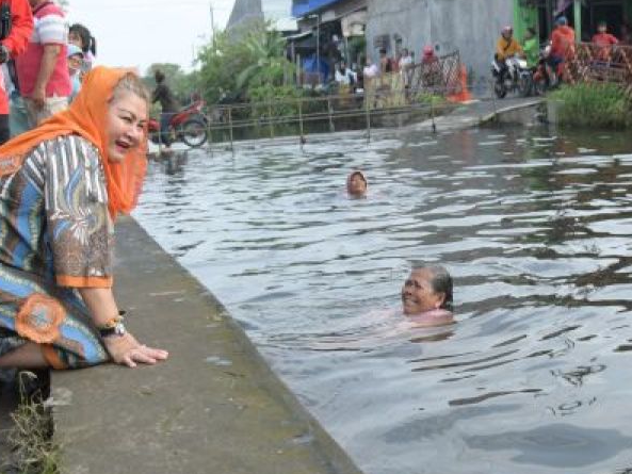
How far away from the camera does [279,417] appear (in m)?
2.69

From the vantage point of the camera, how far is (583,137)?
49.4 feet

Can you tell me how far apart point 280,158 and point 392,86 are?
13.1m

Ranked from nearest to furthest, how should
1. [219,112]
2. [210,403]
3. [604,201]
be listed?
[210,403] → [604,201] → [219,112]

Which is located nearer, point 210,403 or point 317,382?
point 210,403

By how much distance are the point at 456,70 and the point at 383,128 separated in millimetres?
5668

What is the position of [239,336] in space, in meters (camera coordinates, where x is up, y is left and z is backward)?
(-0.38, 0.29, -3.58)

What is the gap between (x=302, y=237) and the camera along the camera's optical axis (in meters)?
7.89

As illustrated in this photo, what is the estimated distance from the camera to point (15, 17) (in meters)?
4.25

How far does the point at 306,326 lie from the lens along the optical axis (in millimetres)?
5142

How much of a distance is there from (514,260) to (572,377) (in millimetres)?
2474

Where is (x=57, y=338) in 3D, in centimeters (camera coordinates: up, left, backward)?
(-33, 86, -312)

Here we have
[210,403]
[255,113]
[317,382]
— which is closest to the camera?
[210,403]

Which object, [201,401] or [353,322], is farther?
[353,322]

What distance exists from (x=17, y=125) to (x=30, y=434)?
4243 mm

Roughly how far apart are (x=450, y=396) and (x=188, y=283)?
1.47m

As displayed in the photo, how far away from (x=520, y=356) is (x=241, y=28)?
41113 millimetres

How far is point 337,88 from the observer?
34500 millimetres

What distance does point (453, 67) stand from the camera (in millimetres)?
27772

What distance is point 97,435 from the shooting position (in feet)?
8.42

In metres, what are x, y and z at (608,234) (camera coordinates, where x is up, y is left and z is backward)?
(0.02, -2.16, -6.79)

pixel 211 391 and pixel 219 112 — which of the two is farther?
pixel 219 112

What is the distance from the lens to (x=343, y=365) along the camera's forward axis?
432cm
